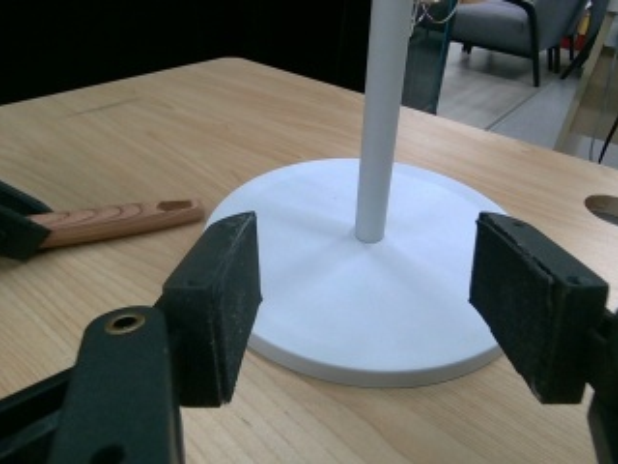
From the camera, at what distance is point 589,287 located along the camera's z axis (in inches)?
2.72

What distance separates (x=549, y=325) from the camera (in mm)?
73

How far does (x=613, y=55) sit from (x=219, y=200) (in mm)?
1349

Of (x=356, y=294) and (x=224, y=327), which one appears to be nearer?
(x=224, y=327)

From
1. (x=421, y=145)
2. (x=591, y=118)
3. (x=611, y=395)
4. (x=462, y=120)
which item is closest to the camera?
(x=611, y=395)

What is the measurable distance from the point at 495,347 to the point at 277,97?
0.397 meters

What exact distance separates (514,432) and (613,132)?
1.335 m

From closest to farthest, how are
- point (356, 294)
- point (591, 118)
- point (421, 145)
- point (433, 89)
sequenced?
1. point (356, 294)
2. point (421, 145)
3. point (591, 118)
4. point (433, 89)

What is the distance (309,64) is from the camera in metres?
1.421

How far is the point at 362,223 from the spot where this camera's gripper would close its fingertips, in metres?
0.147

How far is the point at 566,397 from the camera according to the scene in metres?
0.077

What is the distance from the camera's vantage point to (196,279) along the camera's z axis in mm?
75

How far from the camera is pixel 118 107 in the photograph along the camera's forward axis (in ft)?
1.531

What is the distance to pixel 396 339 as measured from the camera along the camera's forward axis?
7.87 inches

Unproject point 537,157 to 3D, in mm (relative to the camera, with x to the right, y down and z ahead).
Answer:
(223, -72, 391)

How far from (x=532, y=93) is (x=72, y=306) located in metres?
3.108

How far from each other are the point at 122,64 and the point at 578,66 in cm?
341.7

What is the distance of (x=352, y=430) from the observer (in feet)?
0.574

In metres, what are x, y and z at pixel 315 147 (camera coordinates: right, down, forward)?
(0.007, -0.078, 0.391)

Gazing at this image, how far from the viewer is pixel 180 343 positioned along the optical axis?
0.074 meters

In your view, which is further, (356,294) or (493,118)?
(493,118)

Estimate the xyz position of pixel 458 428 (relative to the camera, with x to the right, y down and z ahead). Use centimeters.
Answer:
(6.4, 8.4, 17.5)

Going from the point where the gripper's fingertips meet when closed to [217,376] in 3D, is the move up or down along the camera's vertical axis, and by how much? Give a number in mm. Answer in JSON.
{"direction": "down", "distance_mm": 19}

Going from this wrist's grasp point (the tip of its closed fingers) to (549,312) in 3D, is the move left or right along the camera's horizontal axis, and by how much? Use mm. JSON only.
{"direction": "right", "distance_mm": 26}

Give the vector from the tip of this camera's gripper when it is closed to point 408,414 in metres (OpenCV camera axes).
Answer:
(0.026, 0.074, 0.069)

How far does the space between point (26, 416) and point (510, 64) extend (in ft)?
12.883

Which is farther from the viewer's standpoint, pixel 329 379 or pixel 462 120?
pixel 462 120
